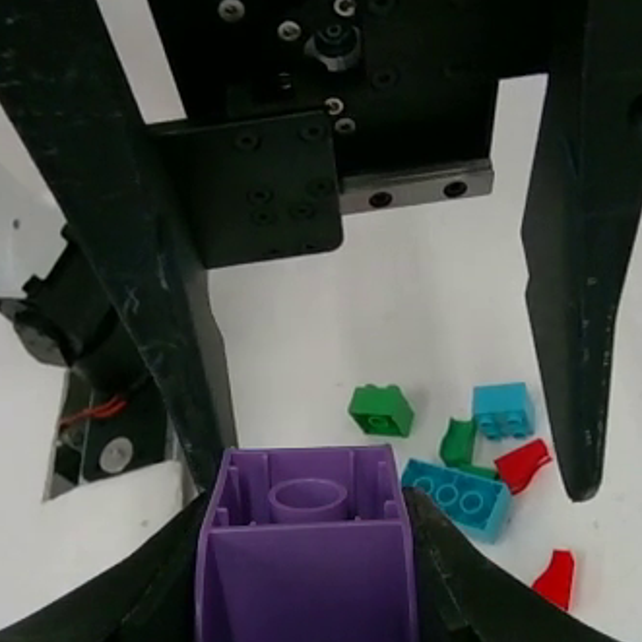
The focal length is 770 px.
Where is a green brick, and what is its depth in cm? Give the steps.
Pixel: (381, 410)
Edges: (350, 410), (412, 410)
Size in the image = 412 − 350 = 62 px
Actual size ≈ 4.1 cm
Depth = focal length × actual size ÷ size in the image = 770 × 4.1 ÷ 62 = 50.9 cm
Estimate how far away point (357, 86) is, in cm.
16.7
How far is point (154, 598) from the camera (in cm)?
9.2
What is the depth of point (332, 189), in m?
0.187
